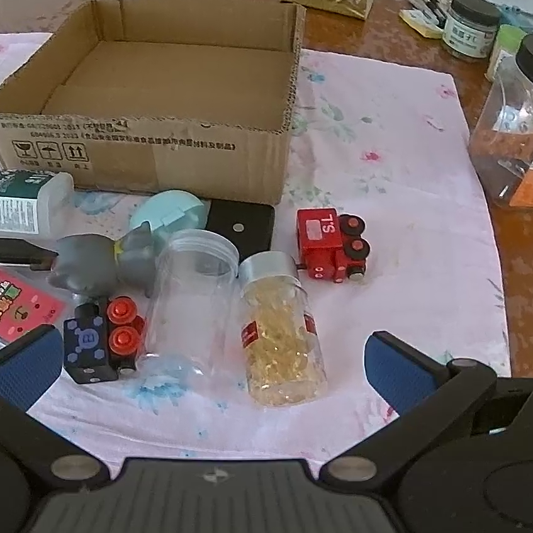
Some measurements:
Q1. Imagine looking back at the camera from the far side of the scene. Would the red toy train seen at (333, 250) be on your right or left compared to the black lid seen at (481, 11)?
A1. right

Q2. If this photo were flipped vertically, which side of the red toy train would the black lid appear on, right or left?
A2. right

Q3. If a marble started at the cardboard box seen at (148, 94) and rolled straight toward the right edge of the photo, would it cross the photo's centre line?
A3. yes

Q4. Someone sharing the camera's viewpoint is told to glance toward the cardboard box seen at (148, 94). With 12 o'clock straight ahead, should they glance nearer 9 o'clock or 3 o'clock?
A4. 9 o'clock

